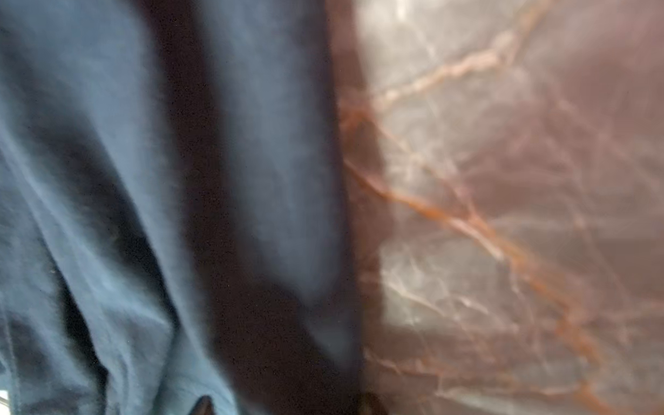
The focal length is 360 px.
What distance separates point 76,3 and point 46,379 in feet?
0.46

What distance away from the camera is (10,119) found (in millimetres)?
67

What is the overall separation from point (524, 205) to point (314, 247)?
0.04 metres

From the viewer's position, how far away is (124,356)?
10.7 centimetres

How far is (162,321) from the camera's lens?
0.10 meters

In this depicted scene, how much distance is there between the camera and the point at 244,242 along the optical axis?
0.08m

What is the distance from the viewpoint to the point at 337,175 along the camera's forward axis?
7.4 centimetres

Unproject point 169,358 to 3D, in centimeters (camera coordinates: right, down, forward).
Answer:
(-5.1, 4.4, 10.6)

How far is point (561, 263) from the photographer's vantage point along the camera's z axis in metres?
0.07

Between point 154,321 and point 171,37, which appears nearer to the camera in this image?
point 171,37

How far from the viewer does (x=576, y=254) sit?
0.224 feet

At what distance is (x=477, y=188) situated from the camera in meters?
0.07

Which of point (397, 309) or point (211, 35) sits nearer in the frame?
point (211, 35)

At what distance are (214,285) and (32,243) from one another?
72 millimetres

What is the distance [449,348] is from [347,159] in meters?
0.04

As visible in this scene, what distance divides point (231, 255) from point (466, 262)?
0.05 metres

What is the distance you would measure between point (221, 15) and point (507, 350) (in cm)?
8.1

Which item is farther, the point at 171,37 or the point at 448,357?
the point at 448,357

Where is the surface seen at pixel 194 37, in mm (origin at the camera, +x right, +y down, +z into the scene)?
(-24, -27, 60)

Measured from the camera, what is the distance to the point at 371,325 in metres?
0.09

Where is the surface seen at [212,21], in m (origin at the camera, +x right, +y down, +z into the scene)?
(-0.020, -0.029, 0.059)
